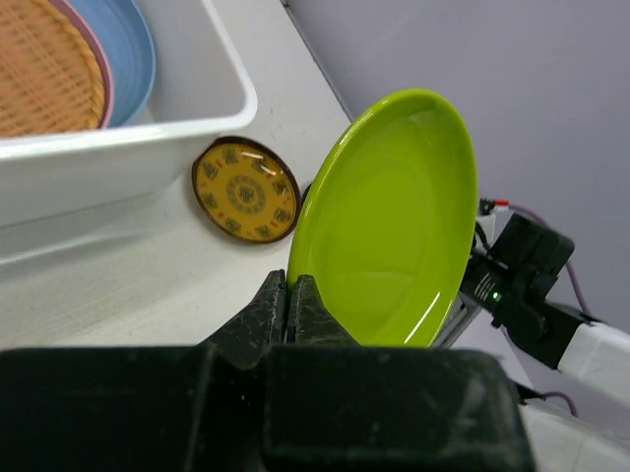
Input: Does the surface at (357, 53) or the surface at (149, 216) sit farther from the camera?
Output: The surface at (357, 53)
Input: So how far away from us is the surface at (269, 190) in this picture? Roughly is fine.
Output: Roughly 517 millimeters
Input: What's the distance from my viewpoint to the surface at (143, 227)? Roughly is fine.
Output: Roughly 403 millimeters
